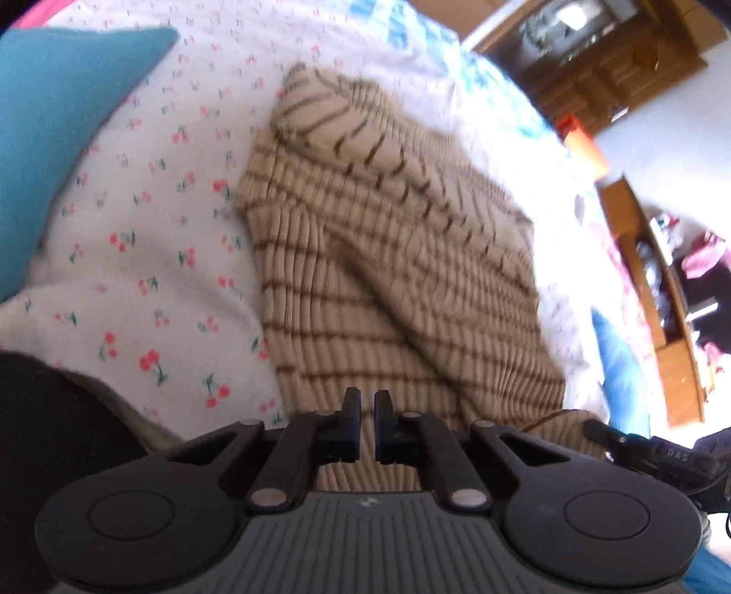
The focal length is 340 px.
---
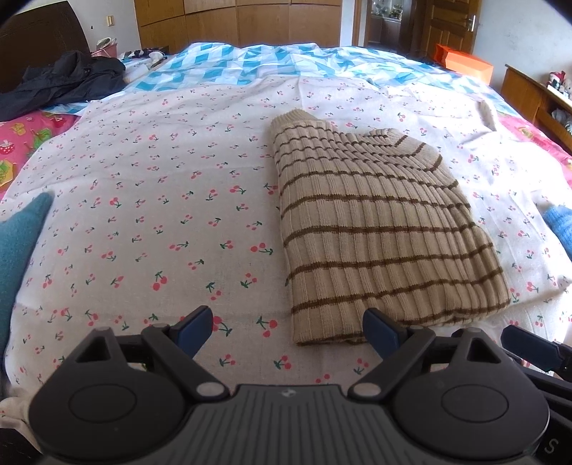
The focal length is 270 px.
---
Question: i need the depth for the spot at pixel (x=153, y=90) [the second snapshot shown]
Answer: 560 millimeters

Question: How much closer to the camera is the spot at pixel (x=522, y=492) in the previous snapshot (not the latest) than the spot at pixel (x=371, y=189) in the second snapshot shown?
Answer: 152 millimeters

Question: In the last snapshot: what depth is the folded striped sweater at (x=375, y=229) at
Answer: 199 millimeters

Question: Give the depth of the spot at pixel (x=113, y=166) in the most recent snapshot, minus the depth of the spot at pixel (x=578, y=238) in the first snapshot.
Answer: -306 millimeters

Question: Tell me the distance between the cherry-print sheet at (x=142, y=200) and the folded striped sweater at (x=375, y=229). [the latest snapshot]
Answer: 253 millimeters

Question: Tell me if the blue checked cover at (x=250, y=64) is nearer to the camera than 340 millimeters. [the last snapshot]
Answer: no

